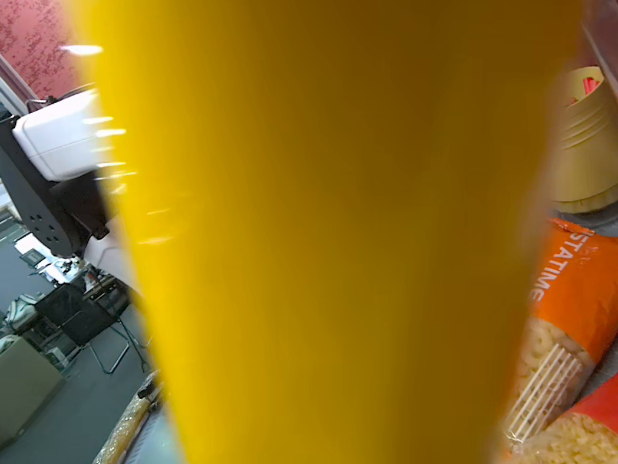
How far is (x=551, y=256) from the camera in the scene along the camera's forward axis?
0.394 m

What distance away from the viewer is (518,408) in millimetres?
320

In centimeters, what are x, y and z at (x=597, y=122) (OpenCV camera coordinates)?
(31.7, -11.3, 40.1)

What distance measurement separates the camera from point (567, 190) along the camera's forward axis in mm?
454

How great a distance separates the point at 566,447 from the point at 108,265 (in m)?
0.404

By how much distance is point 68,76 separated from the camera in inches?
26.97

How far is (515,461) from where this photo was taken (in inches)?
11.01

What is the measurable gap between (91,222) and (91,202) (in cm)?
1.9

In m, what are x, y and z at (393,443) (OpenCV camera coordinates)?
(0.022, 0.051, 0.104)

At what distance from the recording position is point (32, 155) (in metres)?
0.350

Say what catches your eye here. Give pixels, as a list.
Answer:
- pack (327, 236)

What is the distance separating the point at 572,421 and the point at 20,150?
0.472m

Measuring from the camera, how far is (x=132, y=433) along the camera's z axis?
32.02 inches

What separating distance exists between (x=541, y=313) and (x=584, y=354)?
45 millimetres

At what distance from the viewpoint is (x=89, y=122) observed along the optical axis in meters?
0.310
